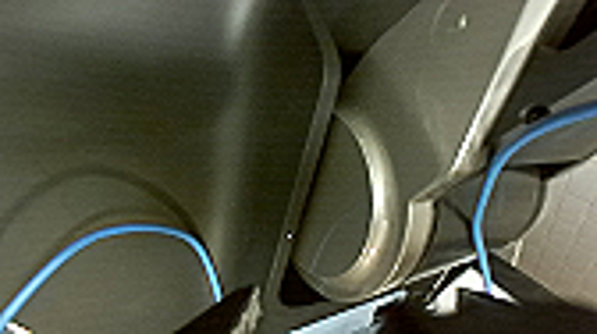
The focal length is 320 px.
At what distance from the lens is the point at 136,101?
152 mm

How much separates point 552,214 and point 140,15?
4.779 ft

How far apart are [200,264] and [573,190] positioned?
1.279 metres

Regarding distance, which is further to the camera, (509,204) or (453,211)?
(509,204)

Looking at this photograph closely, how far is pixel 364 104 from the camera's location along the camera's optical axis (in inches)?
6.19

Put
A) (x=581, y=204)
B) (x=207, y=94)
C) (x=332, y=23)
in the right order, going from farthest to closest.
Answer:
(x=581, y=204), (x=332, y=23), (x=207, y=94)

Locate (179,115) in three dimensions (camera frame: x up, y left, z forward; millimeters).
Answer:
(31, 59, 164)

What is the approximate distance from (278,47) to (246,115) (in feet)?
0.128

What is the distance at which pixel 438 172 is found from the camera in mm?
129

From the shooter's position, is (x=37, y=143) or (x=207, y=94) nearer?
(x=37, y=143)

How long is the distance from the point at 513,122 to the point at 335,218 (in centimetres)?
8.9

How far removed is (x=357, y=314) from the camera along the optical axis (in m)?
0.325

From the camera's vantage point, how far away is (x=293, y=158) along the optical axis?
0.170 meters

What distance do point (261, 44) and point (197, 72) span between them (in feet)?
0.117

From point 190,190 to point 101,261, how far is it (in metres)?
0.057

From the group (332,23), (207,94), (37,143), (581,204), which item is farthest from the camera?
(581,204)

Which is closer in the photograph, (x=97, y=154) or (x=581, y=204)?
(x=97, y=154)

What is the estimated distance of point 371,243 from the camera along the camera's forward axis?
15.0 cm

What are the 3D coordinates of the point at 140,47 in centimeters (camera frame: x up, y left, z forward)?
(5.8, 7.0, 14.4)

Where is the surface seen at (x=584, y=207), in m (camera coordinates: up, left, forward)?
(-0.104, -0.954, 1.037)

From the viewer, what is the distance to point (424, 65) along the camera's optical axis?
135mm

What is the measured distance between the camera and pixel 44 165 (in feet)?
0.461

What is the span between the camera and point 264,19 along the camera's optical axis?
16.2 cm
